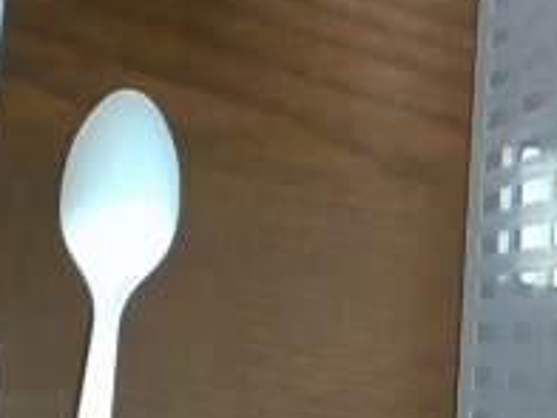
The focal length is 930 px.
What's the camera's distance to the point at (103, 46) (millimetres)? 292
What's the z-distance of the point at (123, 58) from the camera (millimetres)? 294
Let me check the distance from the point at (123, 58) to the point at (41, 135). [millimetres] 37
